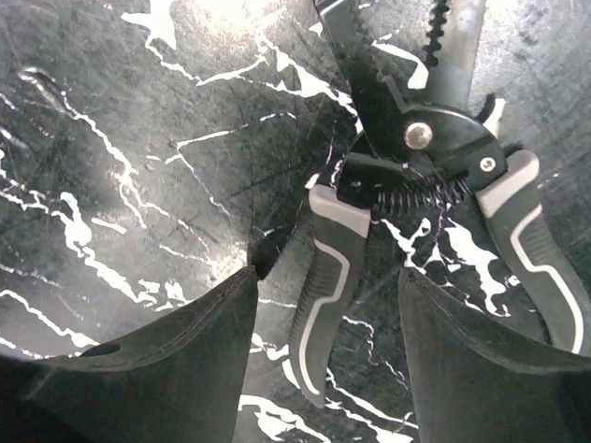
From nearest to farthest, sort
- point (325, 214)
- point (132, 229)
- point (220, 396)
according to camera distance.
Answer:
point (220, 396) → point (325, 214) → point (132, 229)

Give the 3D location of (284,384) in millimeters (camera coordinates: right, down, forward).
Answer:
(-5, 74, 185)

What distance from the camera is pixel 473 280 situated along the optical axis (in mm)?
148

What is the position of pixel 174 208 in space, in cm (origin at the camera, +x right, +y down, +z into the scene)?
(-4.1, -0.4, 14.3)

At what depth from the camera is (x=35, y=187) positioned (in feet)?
0.470

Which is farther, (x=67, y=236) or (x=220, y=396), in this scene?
(x=67, y=236)

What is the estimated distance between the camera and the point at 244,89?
12.1 centimetres

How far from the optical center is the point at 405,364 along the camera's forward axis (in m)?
0.173

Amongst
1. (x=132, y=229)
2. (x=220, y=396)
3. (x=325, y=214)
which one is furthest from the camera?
(x=132, y=229)

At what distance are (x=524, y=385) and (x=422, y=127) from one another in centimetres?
8.0

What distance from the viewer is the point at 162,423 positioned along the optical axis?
7.0 centimetres

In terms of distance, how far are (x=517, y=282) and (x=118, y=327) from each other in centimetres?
16.2

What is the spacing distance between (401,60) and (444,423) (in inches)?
3.73

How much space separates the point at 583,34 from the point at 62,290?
197 mm

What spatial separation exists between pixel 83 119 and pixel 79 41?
0.023 metres

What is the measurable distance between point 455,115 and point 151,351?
0.097m

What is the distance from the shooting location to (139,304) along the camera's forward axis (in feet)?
0.547

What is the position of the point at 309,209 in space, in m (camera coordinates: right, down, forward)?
(0.005, -0.004, 0.139)

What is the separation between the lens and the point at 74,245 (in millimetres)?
154

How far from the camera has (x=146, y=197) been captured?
142 millimetres

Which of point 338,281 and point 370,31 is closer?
point 370,31

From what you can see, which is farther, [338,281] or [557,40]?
[338,281]

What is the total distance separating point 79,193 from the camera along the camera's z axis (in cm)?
14.3
